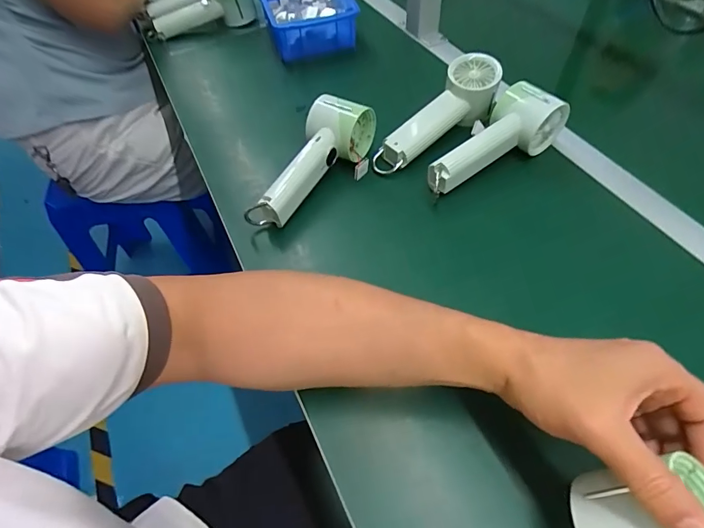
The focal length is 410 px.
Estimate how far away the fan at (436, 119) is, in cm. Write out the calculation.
Endpoints: (491, 56), (387, 174)
True size ≈ 19.3 cm
Size in the image = √((491 − 387)² + (174 − 56)²) = 157 px
Depth = focal length × true size ÷ size in the image = 410 × 19.3 ÷ 157 = 50.4 cm
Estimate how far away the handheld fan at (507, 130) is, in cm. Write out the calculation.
Endpoints: (438, 194), (544, 91)
True size ≈ 16.9 cm
Size in the image = √((544 − 438)² + (194 − 91)²) = 148 px
Depth = focal length × true size ÷ size in the image = 410 × 16.9 ÷ 148 = 46.8 cm
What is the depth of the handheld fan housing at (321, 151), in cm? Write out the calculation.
Endpoints: (356, 103), (278, 228)
True size ≈ 16.5 cm
Size in the image = √((356 − 278)² + (228 − 103)²) = 147 px
Depth = focal length × true size ÷ size in the image = 410 × 16.5 ÷ 147 = 46.0 cm
